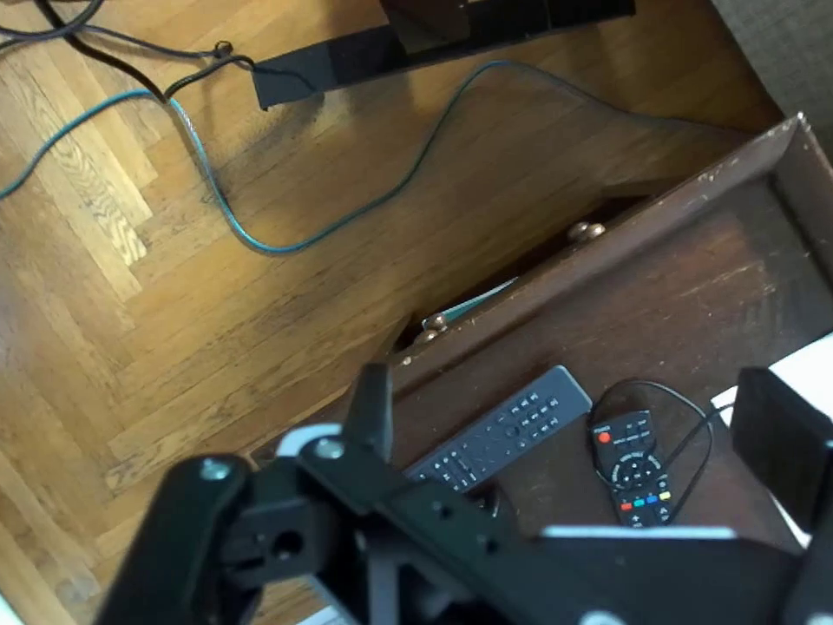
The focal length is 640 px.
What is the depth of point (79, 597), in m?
1.425
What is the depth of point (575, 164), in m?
1.206
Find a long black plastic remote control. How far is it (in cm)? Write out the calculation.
Pixel: (544, 406)
Edge pixels: (483, 416), (513, 459)
Size in pixels = sqrt((513 - 483)^2 + (459 - 416)^2) = 52 px
Physical size ≈ 4.4 cm
Depth = focal length * physical size / size in pixels = 640 * 4.4 / 52 = 54.2 cm
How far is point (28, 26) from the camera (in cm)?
122.2
